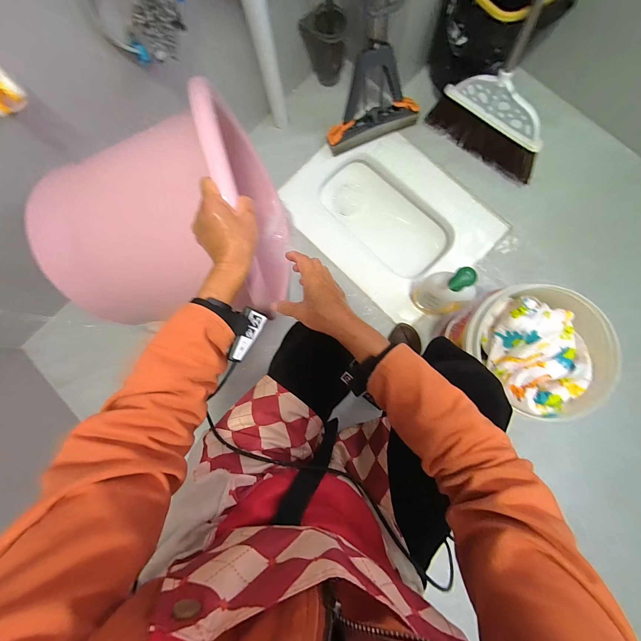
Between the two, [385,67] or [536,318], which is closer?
[536,318]

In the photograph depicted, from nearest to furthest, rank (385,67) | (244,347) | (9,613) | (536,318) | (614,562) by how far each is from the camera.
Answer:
(9,613) → (244,347) → (536,318) → (385,67) → (614,562)

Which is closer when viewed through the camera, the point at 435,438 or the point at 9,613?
the point at 9,613

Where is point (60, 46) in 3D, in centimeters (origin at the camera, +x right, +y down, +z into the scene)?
(-49.2, -51.8, 52.7)

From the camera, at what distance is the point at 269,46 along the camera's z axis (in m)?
0.691

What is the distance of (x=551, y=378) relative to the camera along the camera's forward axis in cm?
53.8

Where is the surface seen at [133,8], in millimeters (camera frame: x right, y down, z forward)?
(-340, -567, 507)

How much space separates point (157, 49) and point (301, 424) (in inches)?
29.11

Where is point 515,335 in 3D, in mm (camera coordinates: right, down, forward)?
(394, 30, 564)

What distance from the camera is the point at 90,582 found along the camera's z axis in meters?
0.157

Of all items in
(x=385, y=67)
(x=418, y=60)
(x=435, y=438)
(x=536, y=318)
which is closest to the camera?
(x=435, y=438)

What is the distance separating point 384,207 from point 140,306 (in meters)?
0.791

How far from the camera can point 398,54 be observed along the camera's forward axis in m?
0.781

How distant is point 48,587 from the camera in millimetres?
145

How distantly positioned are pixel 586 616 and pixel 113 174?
2.893 feet

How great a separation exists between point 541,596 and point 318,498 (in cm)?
23.8

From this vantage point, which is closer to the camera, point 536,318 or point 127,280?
point 536,318

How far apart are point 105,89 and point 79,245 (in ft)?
1.155

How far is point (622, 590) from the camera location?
0.908 meters

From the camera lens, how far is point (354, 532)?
353 mm

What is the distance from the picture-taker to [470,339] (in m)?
0.574

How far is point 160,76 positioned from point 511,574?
1012 millimetres

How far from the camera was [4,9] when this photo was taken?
18.17 inches
